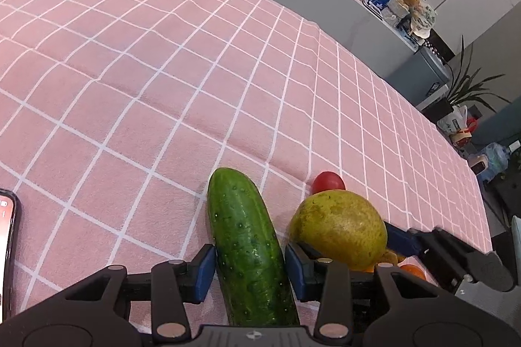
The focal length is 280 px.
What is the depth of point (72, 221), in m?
0.136
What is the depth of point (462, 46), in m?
1.324
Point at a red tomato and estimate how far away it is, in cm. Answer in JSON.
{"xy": [327, 181], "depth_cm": 21.8}
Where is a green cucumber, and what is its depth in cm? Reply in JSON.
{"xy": [249, 251], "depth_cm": 13.0}
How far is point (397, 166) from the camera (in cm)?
33.4
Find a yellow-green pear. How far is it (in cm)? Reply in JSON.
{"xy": [339, 227], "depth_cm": 16.0}
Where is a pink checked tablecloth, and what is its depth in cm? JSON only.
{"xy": [141, 85], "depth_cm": 19.7}
